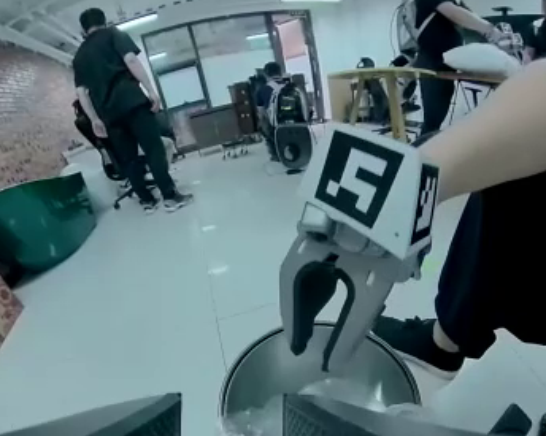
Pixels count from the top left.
Looking at this photo, what's the depth of the point at (x=165, y=270), in centimeters? Just the number.
=> 105.4
Tell me the distance from the viewpoint to the point at (x=26, y=303). I need it in centimeters. Just the number.
=> 92.7
Compare the point at (x=291, y=206) with the point at (x=348, y=275): which one is closer to the camera?
=> point at (x=348, y=275)
Looking from the camera, how much further away is the point at (x=100, y=80) than the point at (x=403, y=344), in centimeters? Just the number.
=> 86.6
